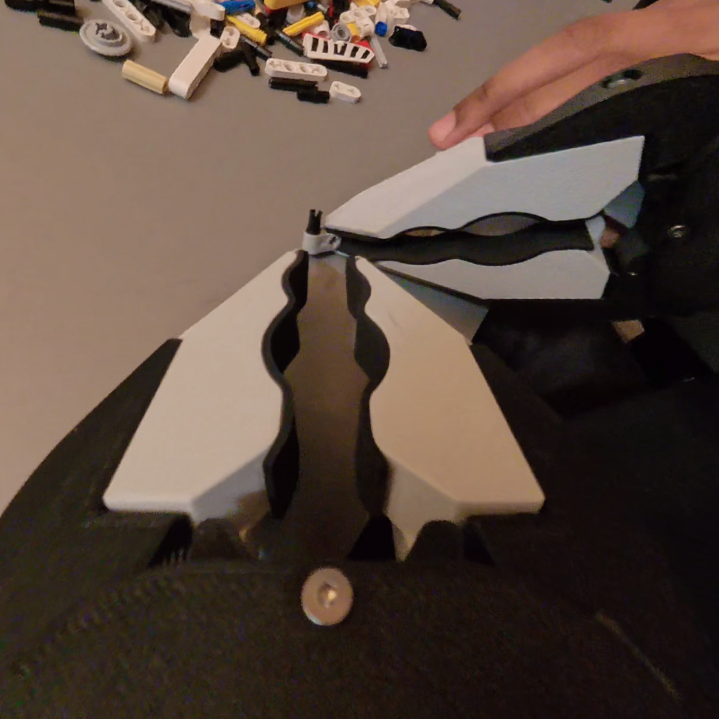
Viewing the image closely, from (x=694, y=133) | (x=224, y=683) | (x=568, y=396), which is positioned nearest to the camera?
(x=224, y=683)

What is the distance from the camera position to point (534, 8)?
1.057 ft

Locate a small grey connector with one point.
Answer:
(317,241)

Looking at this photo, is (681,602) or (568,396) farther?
(568,396)

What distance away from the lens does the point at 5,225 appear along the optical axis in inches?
4.94

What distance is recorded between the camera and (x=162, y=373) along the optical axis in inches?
3.36

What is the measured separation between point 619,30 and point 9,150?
20.3cm

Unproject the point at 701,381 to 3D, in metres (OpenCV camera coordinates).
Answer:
(0.165, 0.007, 0.225)

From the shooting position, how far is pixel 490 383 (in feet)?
0.289

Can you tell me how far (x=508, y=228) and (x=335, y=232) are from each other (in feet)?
0.225

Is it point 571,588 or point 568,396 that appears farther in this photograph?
point 568,396

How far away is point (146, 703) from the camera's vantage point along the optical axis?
1.82 inches

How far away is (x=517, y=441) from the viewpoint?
78 mm

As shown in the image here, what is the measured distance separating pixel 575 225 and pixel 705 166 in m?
0.039

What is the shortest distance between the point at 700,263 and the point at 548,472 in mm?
116

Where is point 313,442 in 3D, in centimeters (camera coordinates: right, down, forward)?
(-1.6, 2.6, 15.0)

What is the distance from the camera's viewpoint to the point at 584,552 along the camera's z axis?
0.211ft

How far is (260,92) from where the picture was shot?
182mm
